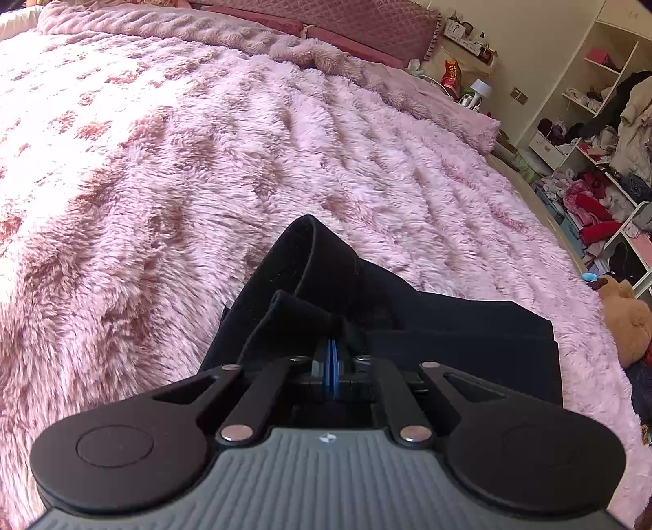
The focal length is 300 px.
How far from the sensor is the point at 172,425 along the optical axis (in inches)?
2.28

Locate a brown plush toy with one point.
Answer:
(627, 322)

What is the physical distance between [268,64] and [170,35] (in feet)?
1.071

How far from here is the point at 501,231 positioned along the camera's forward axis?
0.359 metres

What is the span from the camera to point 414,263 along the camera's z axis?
0.239m

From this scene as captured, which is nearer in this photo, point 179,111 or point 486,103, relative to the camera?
point 179,111

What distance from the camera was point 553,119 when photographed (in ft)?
5.964

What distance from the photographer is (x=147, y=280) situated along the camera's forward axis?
15.1 centimetres

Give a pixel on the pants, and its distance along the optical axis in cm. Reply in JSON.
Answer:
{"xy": [448, 325], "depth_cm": 18.3}

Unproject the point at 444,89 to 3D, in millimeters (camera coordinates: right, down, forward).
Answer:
(661, -1026, 1395)

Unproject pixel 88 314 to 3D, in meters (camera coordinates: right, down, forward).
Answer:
(-0.124, 0.022, 0.122)

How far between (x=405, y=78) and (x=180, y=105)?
0.897m

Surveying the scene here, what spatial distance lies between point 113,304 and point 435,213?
314 mm

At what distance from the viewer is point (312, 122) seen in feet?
1.142

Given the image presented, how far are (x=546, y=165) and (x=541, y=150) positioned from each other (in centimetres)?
14.3

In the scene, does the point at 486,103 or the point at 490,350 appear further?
the point at 486,103

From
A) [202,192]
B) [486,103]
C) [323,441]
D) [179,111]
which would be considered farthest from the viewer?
[486,103]

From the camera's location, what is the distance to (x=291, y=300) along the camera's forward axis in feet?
0.427

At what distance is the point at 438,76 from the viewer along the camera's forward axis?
1.489m
